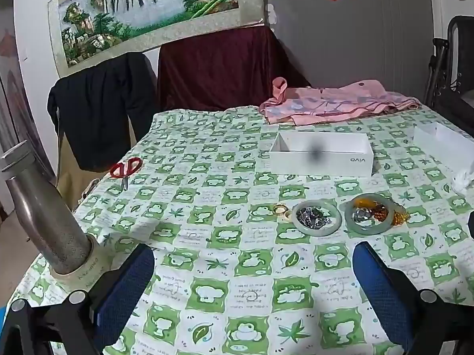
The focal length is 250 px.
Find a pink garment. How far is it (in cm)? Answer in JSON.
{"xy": [298, 109], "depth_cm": 72.2}
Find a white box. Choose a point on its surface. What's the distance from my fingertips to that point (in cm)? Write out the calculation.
Where the fingertips would meet: at (254, 240), depth ~ 13.1 cm
White box: at (336, 154), depth ~ 39.9 cm
Ahead = object depth - fingertip depth = 39.9 - 13.1 = 26.8 cm
Right of the fingertips ~ 13.9 cm
Down from the fingertips ~ -7.2 cm
Straight-line distance = sqrt(ahead**2 + right**2 + down**2) = sqrt(26.8**2 + 13.9**2 + (-7.2)**2) = 31.0 cm
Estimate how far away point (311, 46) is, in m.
0.910
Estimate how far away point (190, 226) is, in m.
0.359
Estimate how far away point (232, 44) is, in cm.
75.3
